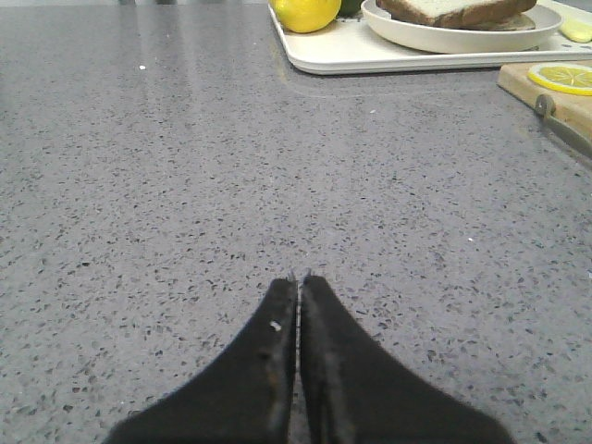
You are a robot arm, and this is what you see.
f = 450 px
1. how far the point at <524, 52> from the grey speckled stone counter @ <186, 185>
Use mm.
approximately 326mm
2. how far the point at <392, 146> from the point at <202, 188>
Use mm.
approximately 123mm
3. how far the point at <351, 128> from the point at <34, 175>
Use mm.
approximately 196mm
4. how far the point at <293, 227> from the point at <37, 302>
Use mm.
approximately 111mm
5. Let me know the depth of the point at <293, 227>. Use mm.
approximately 219mm
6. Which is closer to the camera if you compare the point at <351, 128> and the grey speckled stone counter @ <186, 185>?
the grey speckled stone counter @ <186, 185>
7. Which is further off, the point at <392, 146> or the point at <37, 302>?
the point at <392, 146>
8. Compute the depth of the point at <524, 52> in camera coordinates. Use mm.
approximately 403mm
